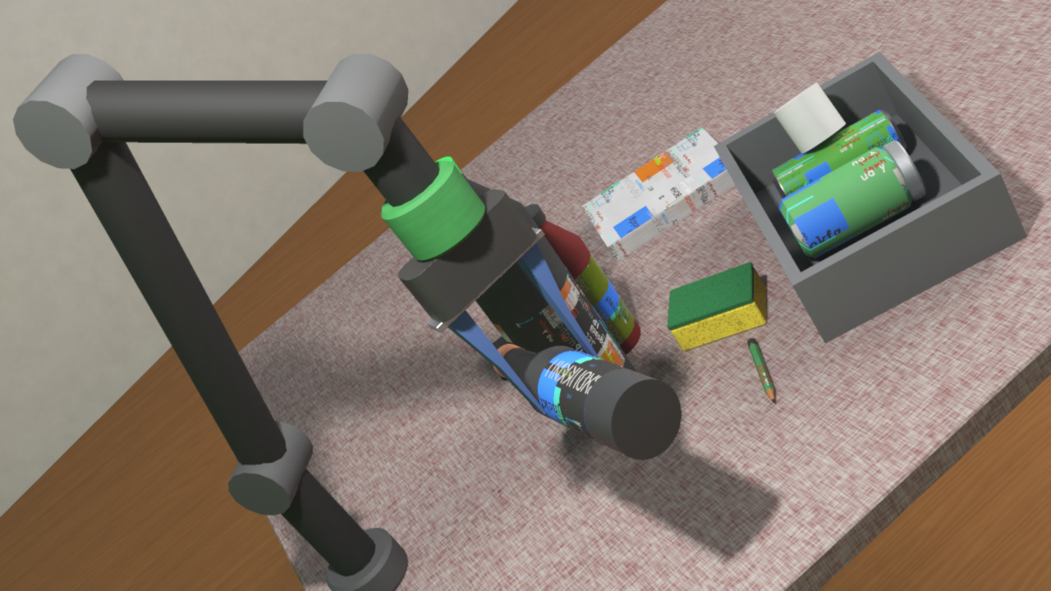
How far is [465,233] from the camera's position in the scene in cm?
90.7

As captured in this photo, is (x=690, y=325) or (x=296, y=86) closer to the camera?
(x=296, y=86)

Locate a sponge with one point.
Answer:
[717, 306]

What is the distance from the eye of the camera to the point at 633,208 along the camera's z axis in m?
1.46

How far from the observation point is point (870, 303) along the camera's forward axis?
112.7 centimetres

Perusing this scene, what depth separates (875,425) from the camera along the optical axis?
1.04 m

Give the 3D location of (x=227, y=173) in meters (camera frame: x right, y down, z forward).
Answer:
(-0.954, -0.391, 3.985)

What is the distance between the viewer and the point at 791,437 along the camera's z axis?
1.08 m

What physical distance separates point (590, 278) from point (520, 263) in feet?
0.95

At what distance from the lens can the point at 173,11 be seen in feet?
12.53

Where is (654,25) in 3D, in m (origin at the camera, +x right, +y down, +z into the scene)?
(0.194, -0.407, 1.876)

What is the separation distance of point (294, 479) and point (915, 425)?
1.794ft

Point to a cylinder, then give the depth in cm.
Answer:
[810, 118], 126.3 cm

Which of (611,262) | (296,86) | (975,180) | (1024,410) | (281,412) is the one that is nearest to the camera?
(296,86)

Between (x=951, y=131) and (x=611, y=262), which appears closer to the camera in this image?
(x=951, y=131)

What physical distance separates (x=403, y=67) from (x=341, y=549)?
10.924 feet

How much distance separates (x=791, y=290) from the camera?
1.23m

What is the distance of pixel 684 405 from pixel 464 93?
10.310ft

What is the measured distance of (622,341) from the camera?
1288 millimetres
